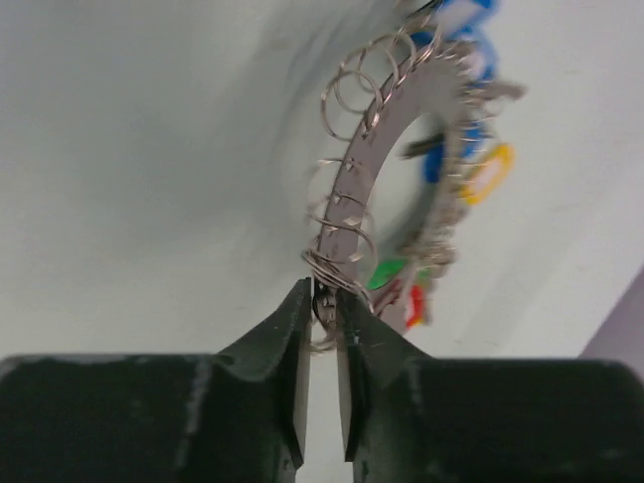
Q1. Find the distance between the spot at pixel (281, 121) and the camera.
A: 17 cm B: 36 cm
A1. A: 17 cm

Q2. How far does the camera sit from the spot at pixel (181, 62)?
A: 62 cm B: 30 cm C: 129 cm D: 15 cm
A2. D: 15 cm

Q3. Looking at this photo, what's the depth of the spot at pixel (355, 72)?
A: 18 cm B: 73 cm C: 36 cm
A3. A: 18 cm

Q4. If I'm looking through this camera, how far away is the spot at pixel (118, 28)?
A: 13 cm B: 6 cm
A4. A: 13 cm

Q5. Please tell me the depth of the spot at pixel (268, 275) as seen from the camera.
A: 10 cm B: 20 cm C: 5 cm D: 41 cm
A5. B: 20 cm

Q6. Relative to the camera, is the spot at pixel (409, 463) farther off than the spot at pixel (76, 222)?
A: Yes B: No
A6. B: No

